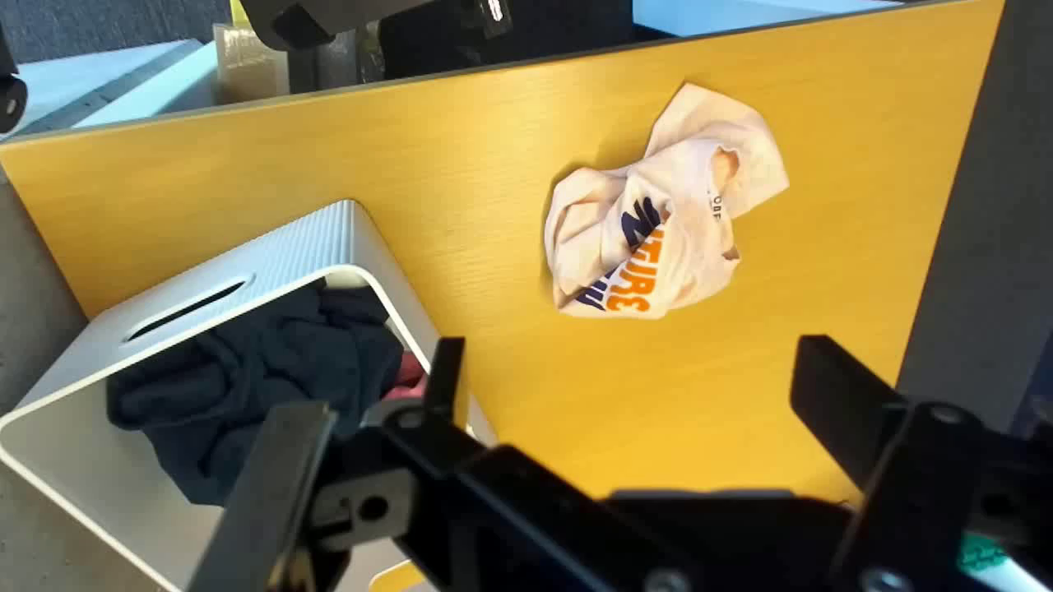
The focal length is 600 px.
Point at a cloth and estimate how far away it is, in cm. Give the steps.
Pixel: (642, 252)
Edges: (554, 302), (771, 134)
Size in pixels = √((771 − 554)² + (302 − 134)²) = 274 px
Real size ≈ 26.9 cm
Depth = focal length × real size / size in pixels = 600 × 26.9 / 274 = 58.9 cm
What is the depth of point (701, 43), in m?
0.540
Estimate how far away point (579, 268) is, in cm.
61.0
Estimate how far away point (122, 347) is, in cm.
44.9
